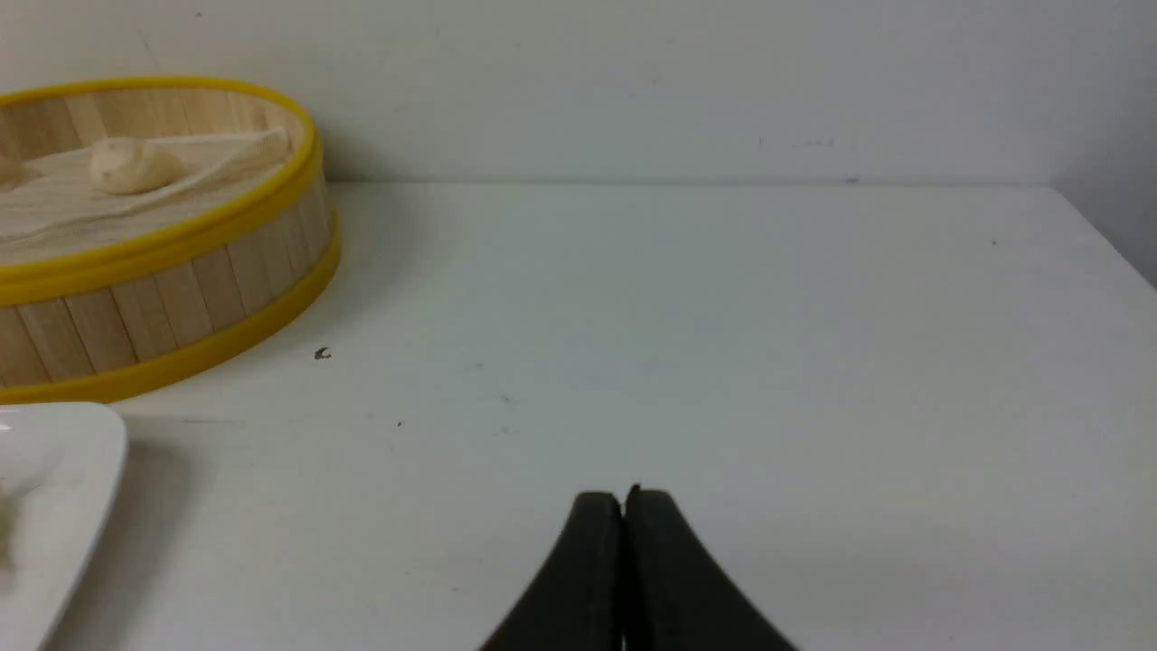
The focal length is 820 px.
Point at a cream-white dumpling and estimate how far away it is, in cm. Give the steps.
Location: (132, 165)
Opposite edges: (136, 139), (136, 193)
Size in the image = 193 − 139 = 54 px
Physical size ≈ 3.4 cm
Distance from the camera = focal length × physical size ÷ size in the image = 820 × 3.4 ÷ 54 = 51.6 cm
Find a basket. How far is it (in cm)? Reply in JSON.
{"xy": [180, 288], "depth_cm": 38.2}
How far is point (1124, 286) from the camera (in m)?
0.466
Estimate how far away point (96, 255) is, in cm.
35.4
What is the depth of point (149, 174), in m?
0.506
